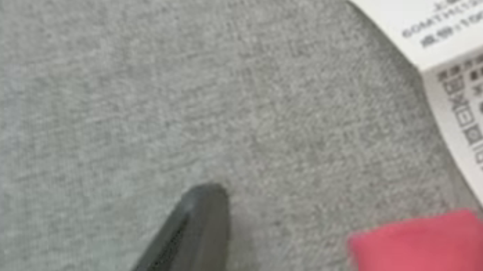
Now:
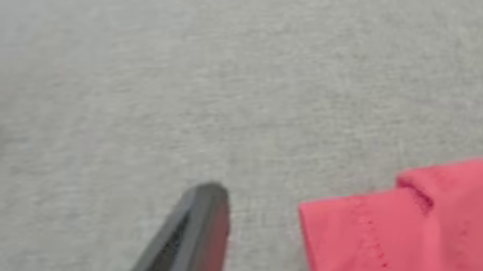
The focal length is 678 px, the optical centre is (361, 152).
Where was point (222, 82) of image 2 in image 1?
out of view
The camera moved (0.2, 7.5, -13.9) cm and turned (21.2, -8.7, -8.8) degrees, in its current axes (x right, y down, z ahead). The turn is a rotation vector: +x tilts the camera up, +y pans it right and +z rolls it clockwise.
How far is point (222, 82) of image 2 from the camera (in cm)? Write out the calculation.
In image 1: out of view, so can't triangulate
Estimated depth ≈ 24.0 cm
